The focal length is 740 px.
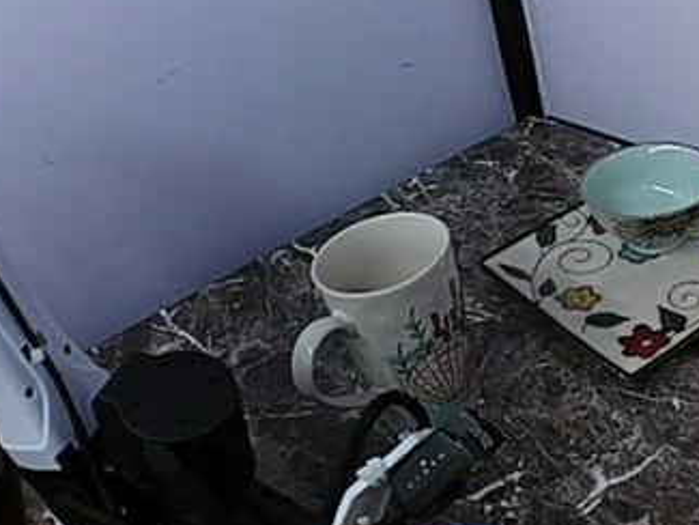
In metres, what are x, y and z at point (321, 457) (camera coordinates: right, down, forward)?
(-0.023, 0.142, 0.528)

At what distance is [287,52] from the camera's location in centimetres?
78.6

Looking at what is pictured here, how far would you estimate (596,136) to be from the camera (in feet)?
2.633

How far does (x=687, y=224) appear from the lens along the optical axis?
0.529 m

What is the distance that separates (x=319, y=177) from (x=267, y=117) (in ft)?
0.324

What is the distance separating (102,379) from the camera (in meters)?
0.382

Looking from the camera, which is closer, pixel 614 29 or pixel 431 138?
pixel 614 29

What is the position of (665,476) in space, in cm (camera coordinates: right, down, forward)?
(19.1, 13.7, 41.5)

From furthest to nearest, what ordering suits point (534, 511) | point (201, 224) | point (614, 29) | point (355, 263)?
1. point (201, 224)
2. point (614, 29)
3. point (355, 263)
4. point (534, 511)

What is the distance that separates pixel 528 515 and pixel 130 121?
21.52 inches

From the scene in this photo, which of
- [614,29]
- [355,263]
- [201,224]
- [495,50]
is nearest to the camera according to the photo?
[355,263]

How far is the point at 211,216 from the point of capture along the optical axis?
0.815 metres

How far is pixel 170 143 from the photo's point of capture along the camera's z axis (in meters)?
0.766

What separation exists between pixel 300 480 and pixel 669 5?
1.822 feet

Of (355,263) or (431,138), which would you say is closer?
(355,263)

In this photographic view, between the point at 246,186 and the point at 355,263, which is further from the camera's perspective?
the point at 246,186

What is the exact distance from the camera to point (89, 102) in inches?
28.03

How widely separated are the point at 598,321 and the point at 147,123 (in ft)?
1.610

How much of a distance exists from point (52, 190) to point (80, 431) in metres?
0.434

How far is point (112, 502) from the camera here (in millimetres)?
360

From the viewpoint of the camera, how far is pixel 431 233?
0.486 meters

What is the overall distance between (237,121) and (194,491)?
533 mm

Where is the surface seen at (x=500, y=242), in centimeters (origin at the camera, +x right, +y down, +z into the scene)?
(14.2, -1.9, 68.7)
